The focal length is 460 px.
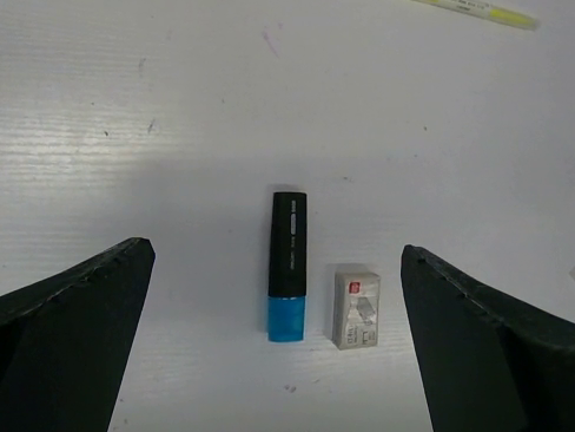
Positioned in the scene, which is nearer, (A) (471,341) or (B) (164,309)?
(A) (471,341)

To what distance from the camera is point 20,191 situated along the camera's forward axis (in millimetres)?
282

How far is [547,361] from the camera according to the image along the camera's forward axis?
0.064 metres

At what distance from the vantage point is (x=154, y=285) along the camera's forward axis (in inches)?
12.22

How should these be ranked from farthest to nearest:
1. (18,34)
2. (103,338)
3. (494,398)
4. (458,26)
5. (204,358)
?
(458,26) → (204,358) → (18,34) → (103,338) → (494,398)

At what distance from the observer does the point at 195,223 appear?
31.4 centimetres

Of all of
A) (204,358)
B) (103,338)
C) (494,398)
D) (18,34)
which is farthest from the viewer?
(204,358)

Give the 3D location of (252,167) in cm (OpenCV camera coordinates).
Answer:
(-2.4, -3.4, 32.2)

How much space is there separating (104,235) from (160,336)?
0.078m

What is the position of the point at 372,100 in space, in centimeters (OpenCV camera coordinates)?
(6.4, -8.6, 34.4)

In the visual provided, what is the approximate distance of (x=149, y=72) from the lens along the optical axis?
0.297 m

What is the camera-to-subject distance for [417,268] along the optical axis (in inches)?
5.08

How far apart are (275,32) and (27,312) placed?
27.6 cm

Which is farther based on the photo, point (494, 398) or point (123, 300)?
point (123, 300)

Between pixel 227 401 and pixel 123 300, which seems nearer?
pixel 123 300

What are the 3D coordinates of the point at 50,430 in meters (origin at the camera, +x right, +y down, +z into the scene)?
(-0.047, 0.042, 0.092)

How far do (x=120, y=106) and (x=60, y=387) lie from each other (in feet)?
0.760

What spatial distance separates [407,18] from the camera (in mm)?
346

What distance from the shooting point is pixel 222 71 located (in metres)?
0.310

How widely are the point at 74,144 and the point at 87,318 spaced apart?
0.696 ft

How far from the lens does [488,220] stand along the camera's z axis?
384mm

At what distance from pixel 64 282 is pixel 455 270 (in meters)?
0.093

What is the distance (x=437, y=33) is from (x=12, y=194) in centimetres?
32.2
